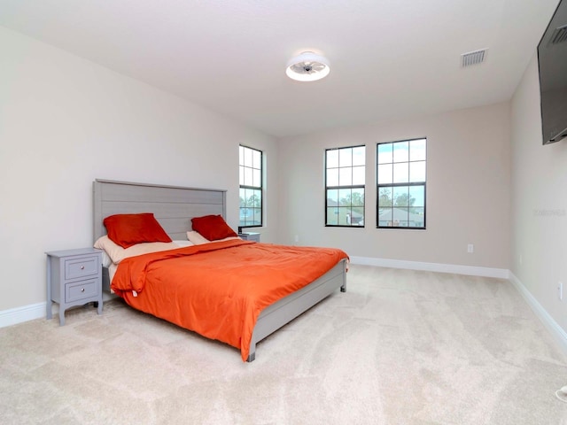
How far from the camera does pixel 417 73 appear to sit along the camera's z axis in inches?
129

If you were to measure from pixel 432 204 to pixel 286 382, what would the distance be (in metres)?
3.97

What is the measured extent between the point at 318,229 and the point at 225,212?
6.59 ft

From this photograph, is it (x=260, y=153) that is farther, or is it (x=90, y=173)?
(x=260, y=153)

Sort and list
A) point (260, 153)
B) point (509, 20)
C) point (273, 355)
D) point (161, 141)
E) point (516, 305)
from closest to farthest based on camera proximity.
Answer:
point (273, 355) < point (509, 20) < point (516, 305) < point (161, 141) < point (260, 153)

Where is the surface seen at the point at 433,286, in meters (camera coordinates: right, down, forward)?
(1.95, 0.96, 3.75)

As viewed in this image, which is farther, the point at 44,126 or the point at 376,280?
the point at 376,280

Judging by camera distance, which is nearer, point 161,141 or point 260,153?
point 161,141

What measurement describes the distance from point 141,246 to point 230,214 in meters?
2.02

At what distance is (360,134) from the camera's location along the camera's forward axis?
17.3ft

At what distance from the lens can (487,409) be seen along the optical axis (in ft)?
4.83

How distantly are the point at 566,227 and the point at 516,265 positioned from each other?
1.95 meters

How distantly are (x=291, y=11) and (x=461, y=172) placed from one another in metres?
3.58

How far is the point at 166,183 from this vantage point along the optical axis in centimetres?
385

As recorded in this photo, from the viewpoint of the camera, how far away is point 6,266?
252 cm

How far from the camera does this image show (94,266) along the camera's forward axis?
2682 millimetres

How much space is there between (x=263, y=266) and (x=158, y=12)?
2.22 metres

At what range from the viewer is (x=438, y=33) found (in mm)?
2531

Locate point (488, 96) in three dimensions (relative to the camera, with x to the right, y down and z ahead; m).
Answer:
(2.80, -1.58, 3.94)

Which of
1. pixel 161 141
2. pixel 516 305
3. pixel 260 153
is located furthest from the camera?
pixel 260 153

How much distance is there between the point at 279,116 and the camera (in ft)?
15.6

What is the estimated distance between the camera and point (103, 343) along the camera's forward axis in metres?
2.18

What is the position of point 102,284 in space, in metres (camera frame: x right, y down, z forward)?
(-1.79, 0.71, 2.85)
